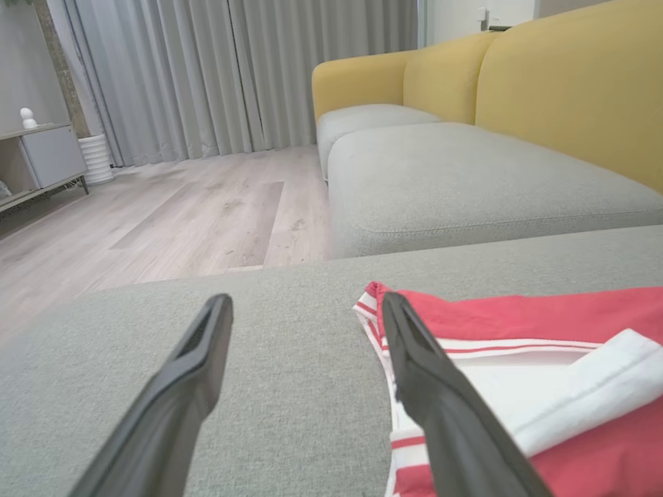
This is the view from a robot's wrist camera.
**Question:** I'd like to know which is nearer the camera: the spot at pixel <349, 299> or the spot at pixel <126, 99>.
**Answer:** The spot at pixel <349, 299>

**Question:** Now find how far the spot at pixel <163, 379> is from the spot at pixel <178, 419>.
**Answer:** 0.009 m

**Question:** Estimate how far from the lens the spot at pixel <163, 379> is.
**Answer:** 0.070 m

